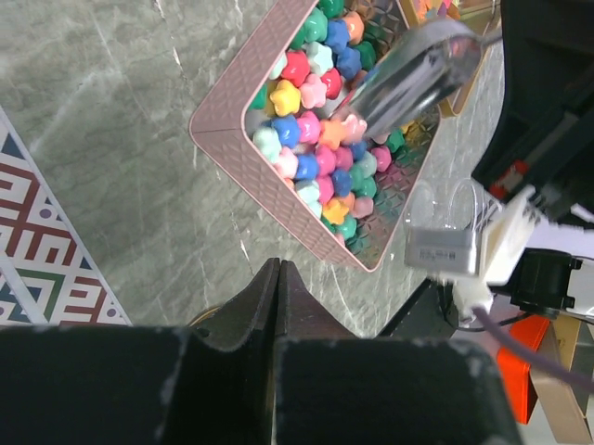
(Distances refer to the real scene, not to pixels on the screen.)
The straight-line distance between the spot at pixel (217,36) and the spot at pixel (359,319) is 0.285 m.
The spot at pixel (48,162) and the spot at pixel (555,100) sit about 0.254 m from each other.
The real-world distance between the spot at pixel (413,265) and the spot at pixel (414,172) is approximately 0.140 m.
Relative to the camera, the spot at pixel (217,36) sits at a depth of 0.219 m.
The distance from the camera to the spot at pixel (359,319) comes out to 0.373 m.
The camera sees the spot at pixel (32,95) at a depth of 0.160 m.
